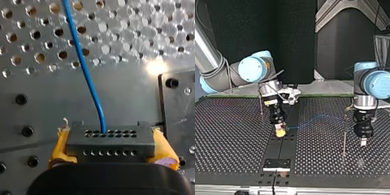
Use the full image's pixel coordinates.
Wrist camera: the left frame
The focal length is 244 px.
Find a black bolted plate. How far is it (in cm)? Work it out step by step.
Pixel: (187, 114)
Edge pixels: (184, 69), (190, 167)
Size in the image = sqrt((190 - 184)**2 + (167 - 69)**2) = 98 px
Physical size ~ 9.9 cm
Depth = focal length * physical size / size in the image = 244 * 9.9 / 98 = 24.6 cm
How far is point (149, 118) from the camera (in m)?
0.240
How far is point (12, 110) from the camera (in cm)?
22.1
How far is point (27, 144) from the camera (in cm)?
22.8
